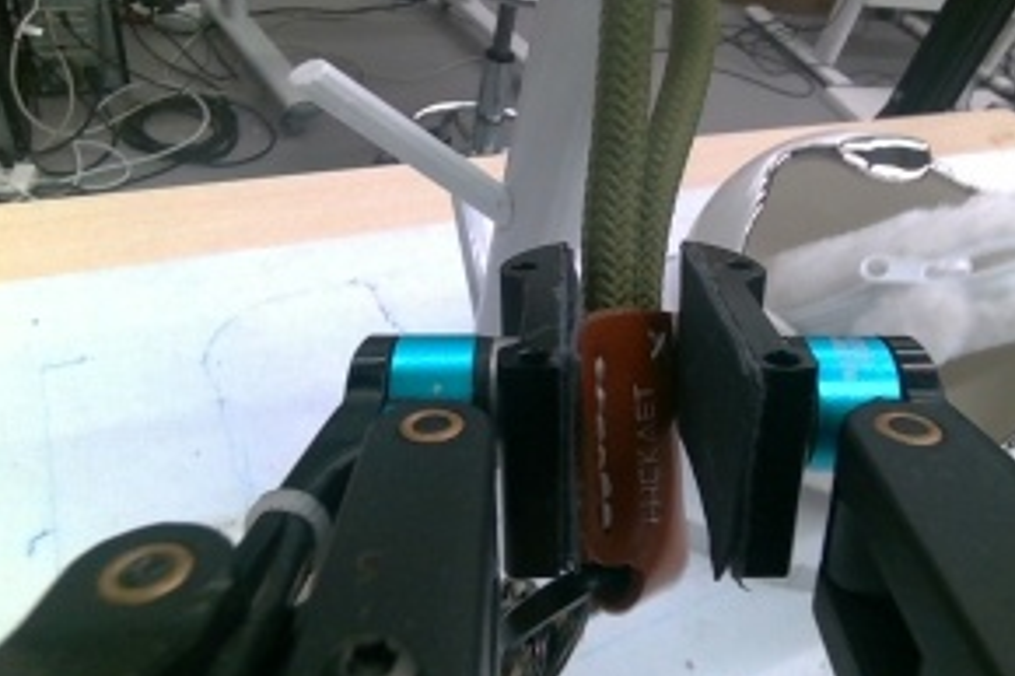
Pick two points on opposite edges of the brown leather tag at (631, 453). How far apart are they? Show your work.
Real span: about 3.7 cm
Opposite edges: (629, 312), (634, 600)
Span in pixels = sqrt((634 - 629)^2 + (600 - 312)^2) = 288 px
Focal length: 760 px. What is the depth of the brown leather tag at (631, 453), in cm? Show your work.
Depth = focal length * real span / span in pixels = 760 * 3.7 / 288 = 9.8 cm
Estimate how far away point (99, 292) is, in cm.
28.9
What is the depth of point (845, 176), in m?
0.257
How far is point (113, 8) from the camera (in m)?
1.301
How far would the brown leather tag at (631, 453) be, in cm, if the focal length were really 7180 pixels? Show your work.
Depth = focal length * real span / span in pixels = 7180 * 3.7 / 288 = 92.2 cm
